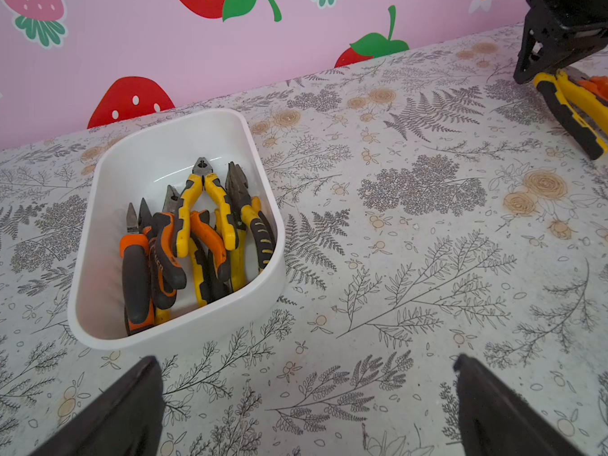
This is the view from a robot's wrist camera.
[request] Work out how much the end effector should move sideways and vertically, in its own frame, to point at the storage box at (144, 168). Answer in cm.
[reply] The gripper should go 20.1 cm left and 4.4 cm down.
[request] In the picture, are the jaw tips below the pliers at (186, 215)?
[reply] Yes.
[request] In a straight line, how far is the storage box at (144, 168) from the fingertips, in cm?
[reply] I estimate 33.6 cm.
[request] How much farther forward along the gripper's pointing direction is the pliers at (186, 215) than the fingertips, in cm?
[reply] 16.7 cm from the fingertips.
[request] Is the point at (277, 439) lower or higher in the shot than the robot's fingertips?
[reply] In the shot, the point at (277, 439) appears lower than the robot's fingertips.
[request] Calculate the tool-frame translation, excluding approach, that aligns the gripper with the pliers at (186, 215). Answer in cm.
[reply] To line the gripper up with the pliers at (186, 215) in its own frame, it should move 11.5 cm left and 4.6 cm down.
